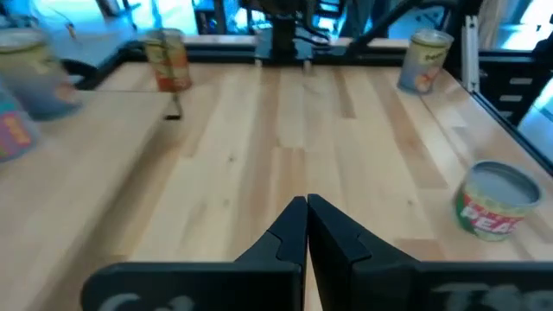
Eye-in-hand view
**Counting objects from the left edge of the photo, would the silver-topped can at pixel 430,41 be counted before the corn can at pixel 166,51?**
no

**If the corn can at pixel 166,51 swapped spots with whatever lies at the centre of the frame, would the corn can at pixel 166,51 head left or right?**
right

